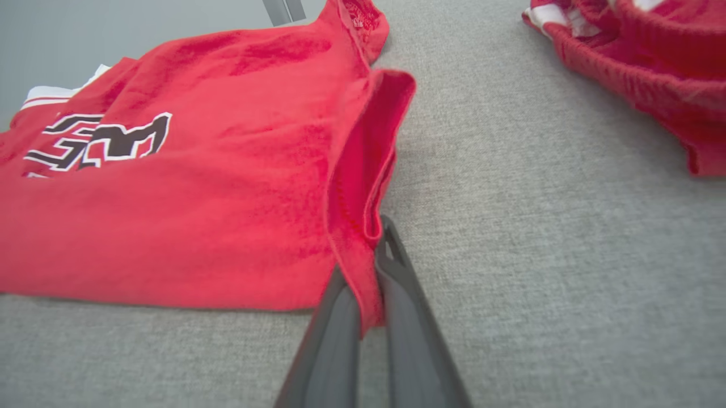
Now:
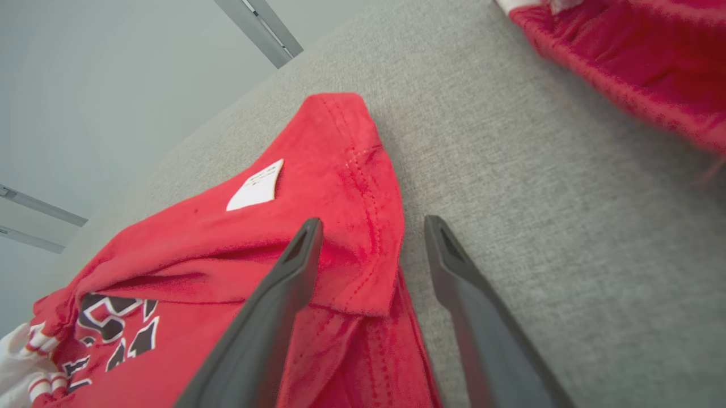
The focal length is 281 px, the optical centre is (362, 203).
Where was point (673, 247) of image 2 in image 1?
[636, 187]
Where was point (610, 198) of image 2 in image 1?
[598, 154]
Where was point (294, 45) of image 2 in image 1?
[298, 12]
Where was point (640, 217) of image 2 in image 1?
[617, 168]
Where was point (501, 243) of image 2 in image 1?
[519, 170]
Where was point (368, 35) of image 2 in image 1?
[406, 14]
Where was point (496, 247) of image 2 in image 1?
[515, 172]
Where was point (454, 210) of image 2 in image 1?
[483, 144]
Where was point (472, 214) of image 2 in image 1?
[498, 149]
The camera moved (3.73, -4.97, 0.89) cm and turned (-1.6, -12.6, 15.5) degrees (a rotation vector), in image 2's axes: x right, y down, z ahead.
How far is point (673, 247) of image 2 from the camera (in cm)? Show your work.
In image 1: (636, 187)
Lens distortion: too large to triangulate
Depth by eye ≈ 6.8 cm
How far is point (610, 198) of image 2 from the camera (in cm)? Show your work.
In image 1: (598, 154)
Lens distortion: small
Corrected for the turn = (598, 154) rotated by (1.6, 12.6, -15.5) degrees = (701, 45)
Disparity in y = 45 − 198 = -153 px
Pixels from centre = 45 − 203 = -158 px
Depth = (focal length × move down − pixels from centre × move ahead) / disparity = (281 × (-4.97) − (-158) × 0.89) / (-153) = (-1396.57 − (-140.62)) / (-153) = -1255.95 / (-153) = 8.2 cm
